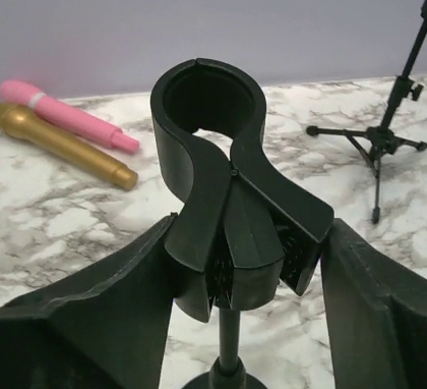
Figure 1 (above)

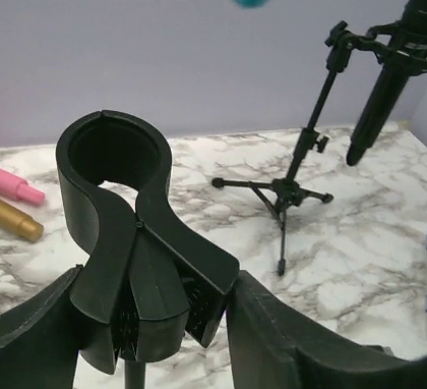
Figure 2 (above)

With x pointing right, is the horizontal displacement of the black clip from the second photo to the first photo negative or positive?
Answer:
positive
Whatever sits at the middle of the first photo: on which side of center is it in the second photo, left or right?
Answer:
left
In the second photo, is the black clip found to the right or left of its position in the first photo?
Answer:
left
